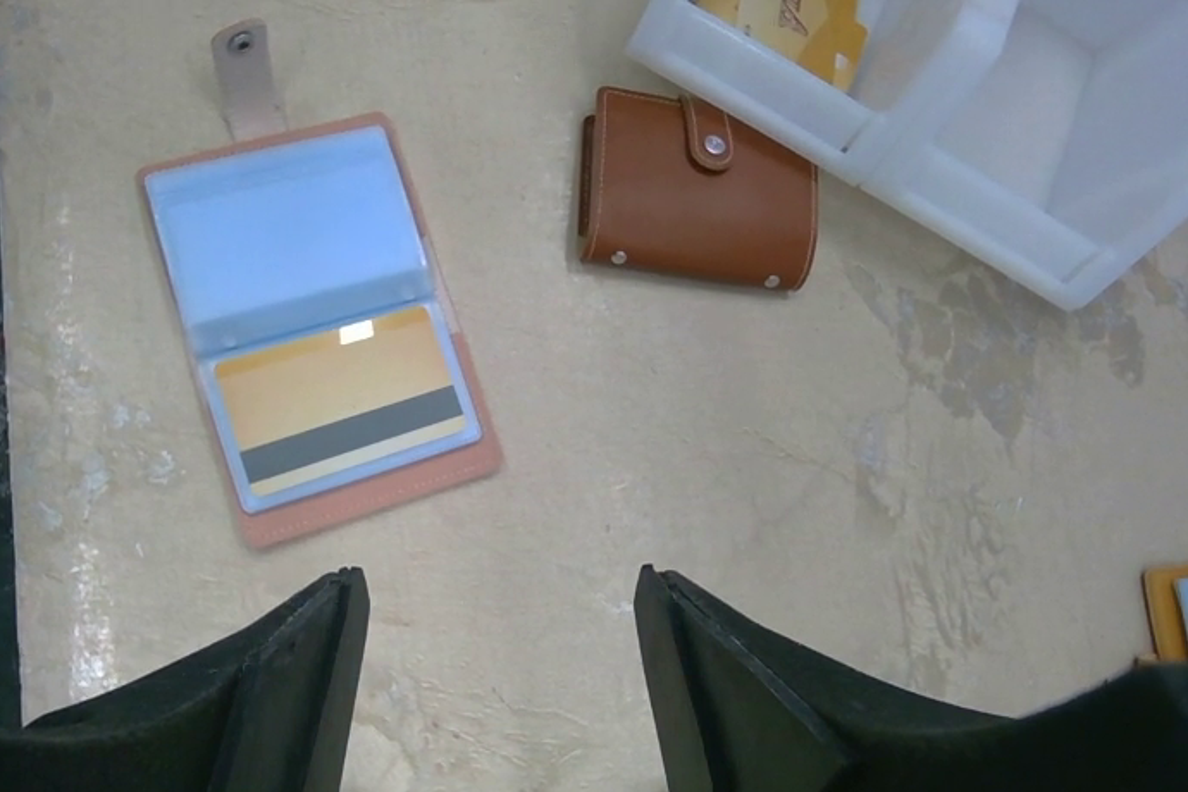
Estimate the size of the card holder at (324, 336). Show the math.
Actual size ≈ 15.9 cm
Edges: (265, 136), (376, 510)
Size in pixels = √((376 - 265)² + (510 - 136)²) = 390 px
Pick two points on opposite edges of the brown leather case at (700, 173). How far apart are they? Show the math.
Actual size ≈ 7.7 cm
Edges: (688, 276), (709, 105)
Size in pixels = √((709 - 688)² + (276 - 105)²) = 172 px
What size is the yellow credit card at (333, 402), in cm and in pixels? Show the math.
Actual size ≈ 8.7 cm
Edges: (232, 432), (450, 368)
Size in pixels = √((450 - 232)² + (432 - 368)²) = 227 px
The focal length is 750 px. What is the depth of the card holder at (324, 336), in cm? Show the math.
Depth = focal length · actual size / size in pixels = 750 · 15.9 / 390 = 30.6 cm
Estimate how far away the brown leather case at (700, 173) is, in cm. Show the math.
Depth = focal length · actual size / size in pixels = 750 · 7.7 / 172 = 33.6 cm
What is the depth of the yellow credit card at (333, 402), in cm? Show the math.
Depth = focal length · actual size / size in pixels = 750 · 8.7 / 227 = 28.7 cm
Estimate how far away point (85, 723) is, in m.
0.068
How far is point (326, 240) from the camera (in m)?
0.296
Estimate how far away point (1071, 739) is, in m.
0.039
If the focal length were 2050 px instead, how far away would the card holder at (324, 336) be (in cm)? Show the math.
Depth = focal length · actual size / size in pixels = 2050 · 15.9 / 390 = 83.6 cm
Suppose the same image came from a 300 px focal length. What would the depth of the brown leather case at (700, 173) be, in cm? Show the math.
Depth = focal length · actual size / size in pixels = 300 · 7.7 / 172 = 13.4 cm
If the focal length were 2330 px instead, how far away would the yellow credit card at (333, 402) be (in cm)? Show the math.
Depth = focal length · actual size / size in pixels = 2330 · 8.7 / 227 = 89.3 cm
